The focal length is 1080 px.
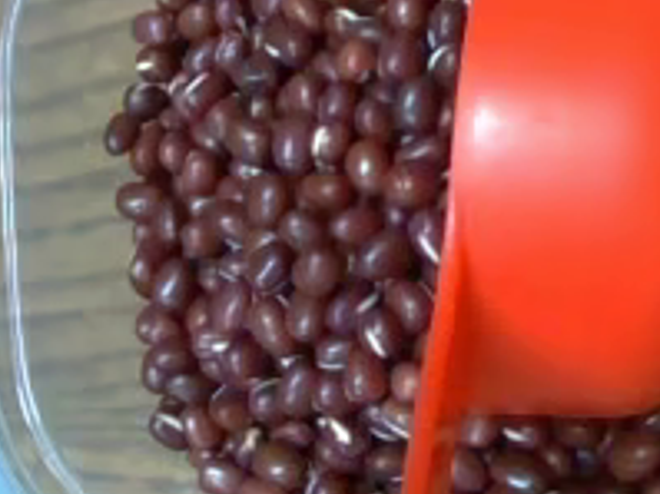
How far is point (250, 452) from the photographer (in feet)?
0.507

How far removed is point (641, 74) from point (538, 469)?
6.0cm

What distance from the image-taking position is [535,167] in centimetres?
10.3

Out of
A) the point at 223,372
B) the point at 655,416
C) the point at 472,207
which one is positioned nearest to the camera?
the point at 472,207

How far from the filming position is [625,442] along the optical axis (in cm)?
13.9

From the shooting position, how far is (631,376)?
11.0 centimetres

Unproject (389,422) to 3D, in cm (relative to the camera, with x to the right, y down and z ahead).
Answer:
(0.8, 2.4, 14.4)

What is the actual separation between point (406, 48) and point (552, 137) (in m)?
0.045

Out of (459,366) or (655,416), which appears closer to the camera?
(459,366)

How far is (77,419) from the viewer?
22.3cm

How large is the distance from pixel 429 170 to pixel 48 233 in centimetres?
11.4

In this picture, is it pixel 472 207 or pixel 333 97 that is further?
pixel 333 97

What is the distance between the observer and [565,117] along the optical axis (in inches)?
4.04

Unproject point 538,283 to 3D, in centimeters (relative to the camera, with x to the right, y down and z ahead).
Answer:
(2.1, 0.4, 10.5)

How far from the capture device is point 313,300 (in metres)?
0.150

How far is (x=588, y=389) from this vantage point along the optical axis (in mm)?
112
